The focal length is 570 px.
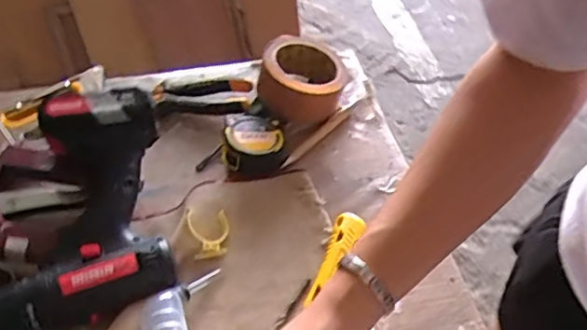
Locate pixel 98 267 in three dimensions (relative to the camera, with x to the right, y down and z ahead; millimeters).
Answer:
(-164, 86, 474)

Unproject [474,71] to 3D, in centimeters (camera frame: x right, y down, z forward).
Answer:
(13.6, -7.0, 42.4)

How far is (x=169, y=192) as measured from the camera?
0.612 meters

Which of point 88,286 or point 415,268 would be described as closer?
point 415,268

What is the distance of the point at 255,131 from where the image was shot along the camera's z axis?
61.3 centimetres

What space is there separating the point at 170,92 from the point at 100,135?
0.500ft

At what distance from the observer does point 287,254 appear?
0.554 metres

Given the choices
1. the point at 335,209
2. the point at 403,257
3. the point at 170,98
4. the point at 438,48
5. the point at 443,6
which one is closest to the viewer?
the point at 403,257

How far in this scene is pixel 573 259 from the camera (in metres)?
0.495

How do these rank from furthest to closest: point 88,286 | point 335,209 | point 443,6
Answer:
point 443,6 → point 335,209 → point 88,286

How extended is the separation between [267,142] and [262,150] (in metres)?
0.012

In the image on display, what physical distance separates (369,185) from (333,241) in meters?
0.094

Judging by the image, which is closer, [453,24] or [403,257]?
[403,257]

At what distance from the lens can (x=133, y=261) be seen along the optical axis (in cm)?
47.9

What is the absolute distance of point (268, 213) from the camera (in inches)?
22.89

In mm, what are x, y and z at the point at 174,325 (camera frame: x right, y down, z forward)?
(-95, 129, 455)

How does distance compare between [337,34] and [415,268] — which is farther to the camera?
[337,34]

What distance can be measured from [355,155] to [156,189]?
0.224m

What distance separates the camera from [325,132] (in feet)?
2.167

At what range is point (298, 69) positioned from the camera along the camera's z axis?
2.297ft

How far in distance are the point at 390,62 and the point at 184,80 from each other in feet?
4.551

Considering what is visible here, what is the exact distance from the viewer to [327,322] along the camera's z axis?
367 millimetres

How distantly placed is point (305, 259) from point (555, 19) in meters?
0.308
